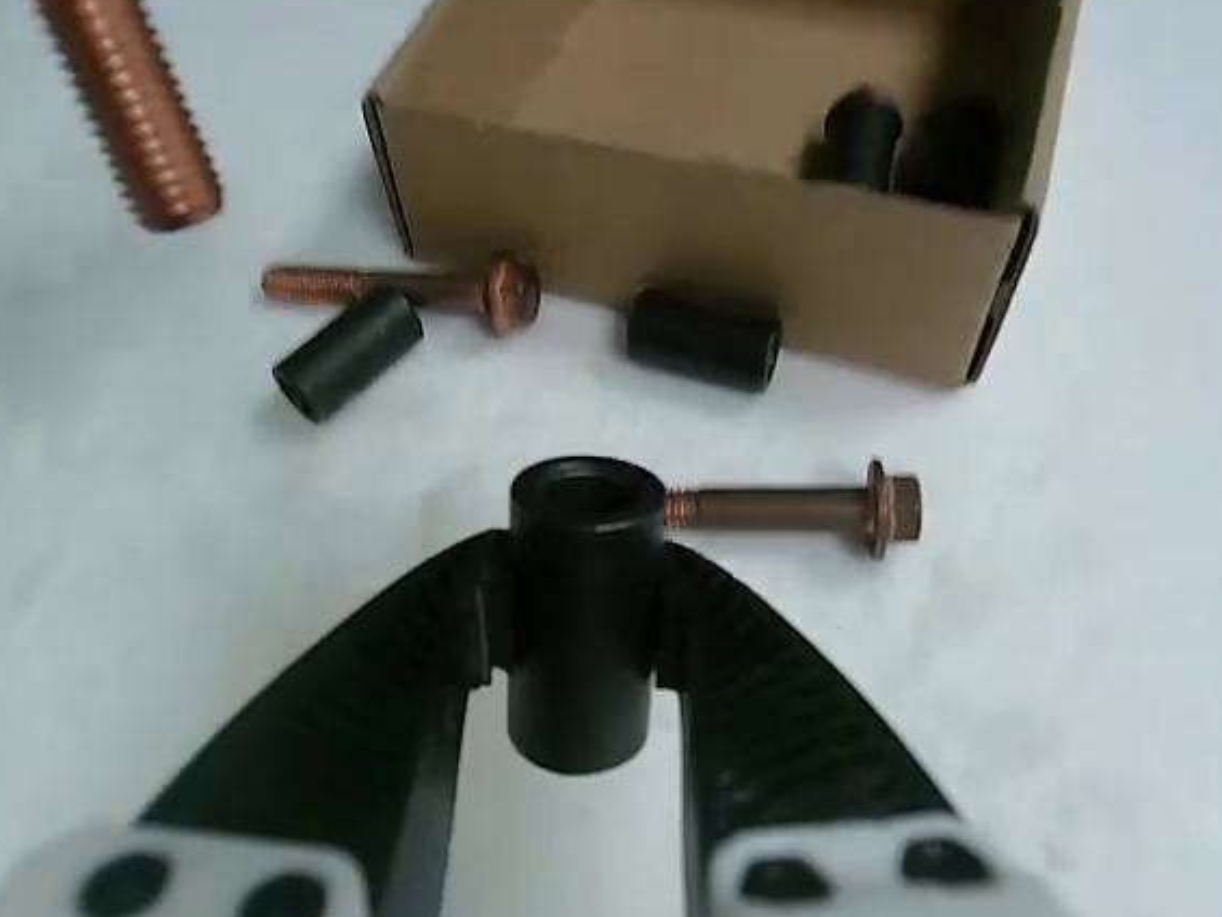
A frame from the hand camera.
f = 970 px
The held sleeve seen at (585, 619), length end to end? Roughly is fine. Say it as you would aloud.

Four centimetres.

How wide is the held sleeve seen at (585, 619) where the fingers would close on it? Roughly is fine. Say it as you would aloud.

Two centimetres.

